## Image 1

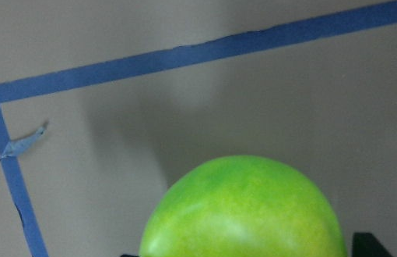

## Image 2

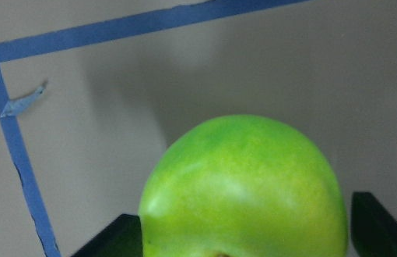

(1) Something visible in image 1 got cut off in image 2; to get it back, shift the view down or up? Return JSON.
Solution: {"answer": "up"}
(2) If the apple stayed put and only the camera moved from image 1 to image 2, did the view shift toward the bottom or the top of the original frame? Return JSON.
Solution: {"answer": "the bottom"}
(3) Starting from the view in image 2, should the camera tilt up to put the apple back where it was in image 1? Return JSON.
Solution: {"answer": "yes"}
